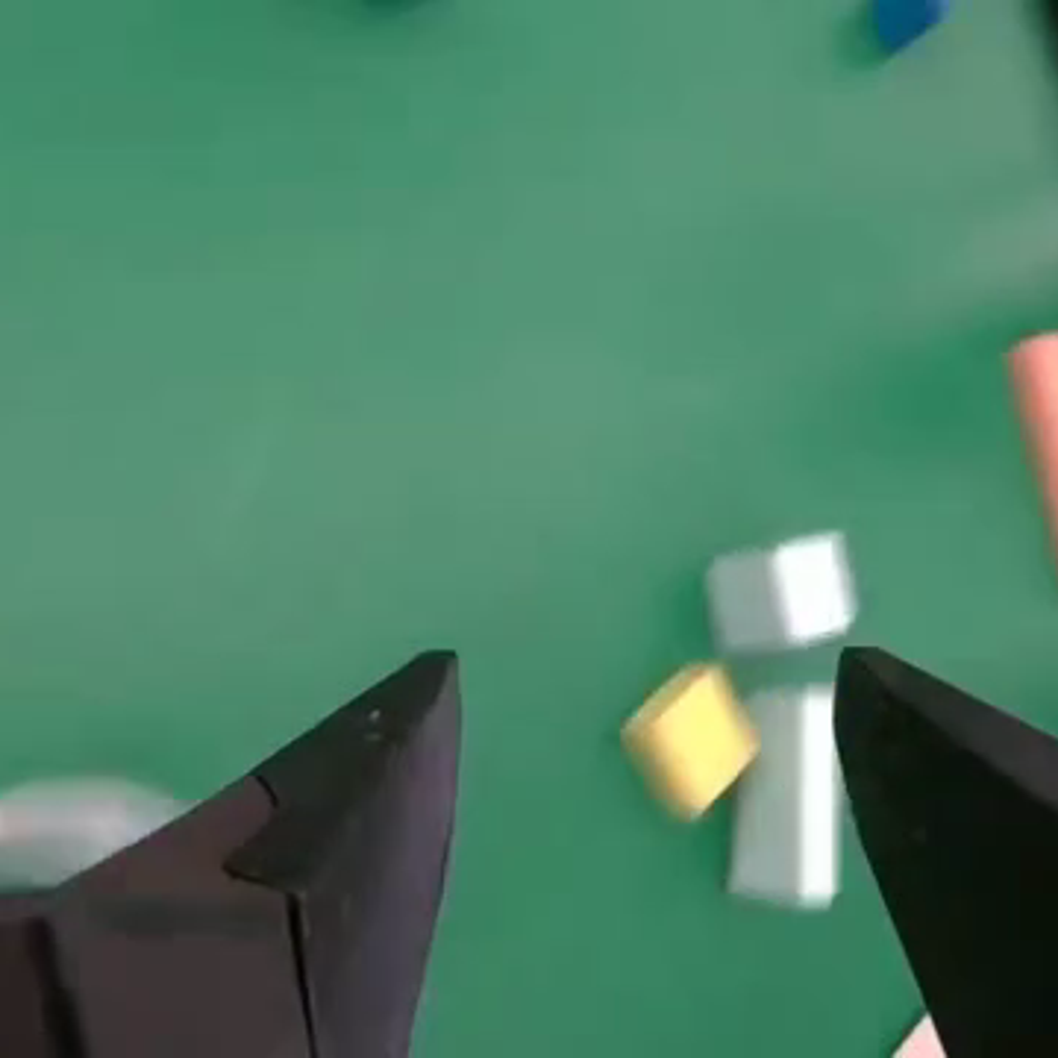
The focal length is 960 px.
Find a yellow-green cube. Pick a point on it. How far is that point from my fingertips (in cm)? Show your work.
Where the fingertips would meet: pixel (645, 705), depth ≈ 11.0 cm
Yellow-green cube: pixel (689, 733), depth ≈ 27.9 cm
Forward = object depth − fingertip depth = 27.9 − 11.0 = 16.9 cm
Right of the fingertips ≈ 2.9 cm
Down from the fingertips ≈ 3.8 cm
Distance = √(forward² + right² + down²) = √(16.9² + 2.9² + 3.8²) = 17.6 cm
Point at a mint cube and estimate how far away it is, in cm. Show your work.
Location: (777, 589)
Edges: (712, 607), (854, 583)
Size in the image = √((854 − 712)² + (607 − 583)²) = 144 px
Physical size ≈ 4.6 cm
Depth = focal length × physical size ÷ size in the image = 960 × 4.6 ÷ 144 = 30.7 cm
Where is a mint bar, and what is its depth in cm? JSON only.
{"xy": [789, 830], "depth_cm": 28.4}
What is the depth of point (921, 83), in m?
0.441
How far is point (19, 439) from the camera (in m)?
0.209
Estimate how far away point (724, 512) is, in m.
0.325
